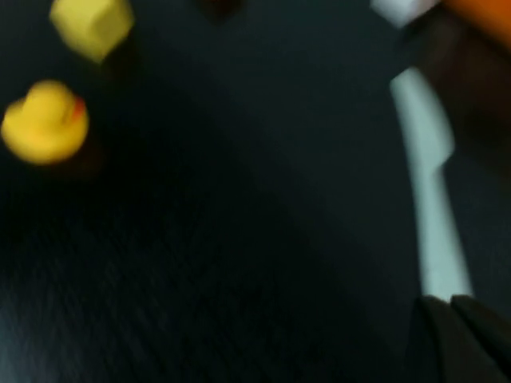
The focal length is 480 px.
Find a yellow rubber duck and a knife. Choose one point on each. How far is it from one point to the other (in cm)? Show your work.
Yellow rubber duck: at (44, 124), depth ≈ 30.1 cm
Knife: at (431, 183), depth ≈ 30.8 cm
Offset in the image plane ≈ 24.4 cm
Depth offset = 30.8 - 30.1 = 0.7 cm
Total distance = √(offset in the image plane² + depth offset²) = √(24.4² + 0.7²) = 24.4 cm
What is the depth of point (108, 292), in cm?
28.1
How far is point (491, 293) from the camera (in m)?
0.280
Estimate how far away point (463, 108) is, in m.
0.331
